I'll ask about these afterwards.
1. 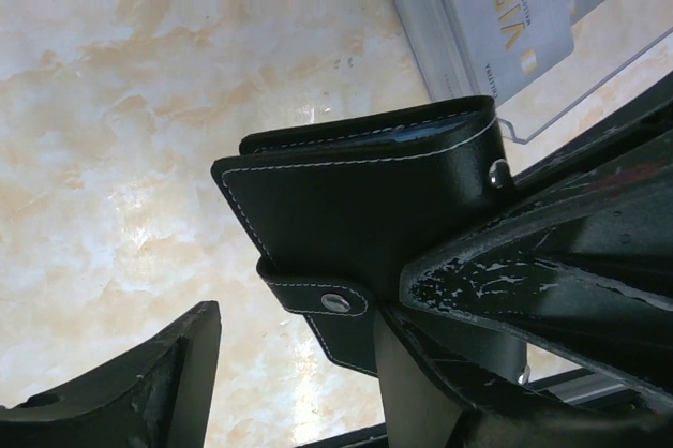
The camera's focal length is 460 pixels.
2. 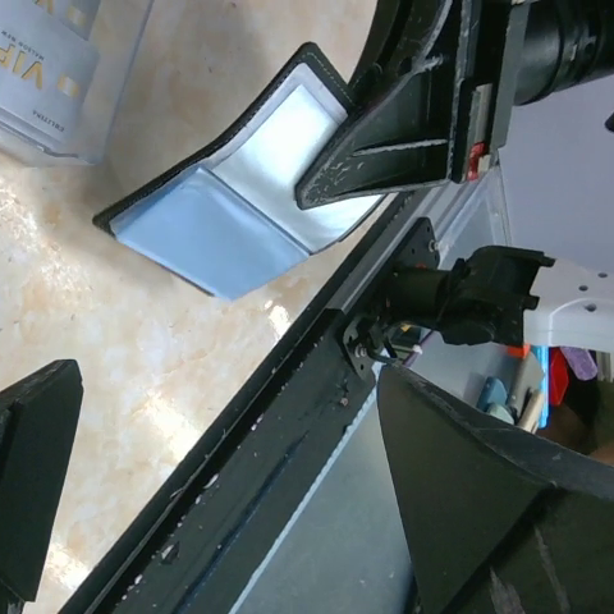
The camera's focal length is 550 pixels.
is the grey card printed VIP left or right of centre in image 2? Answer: Left.
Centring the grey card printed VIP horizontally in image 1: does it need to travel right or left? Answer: Left.
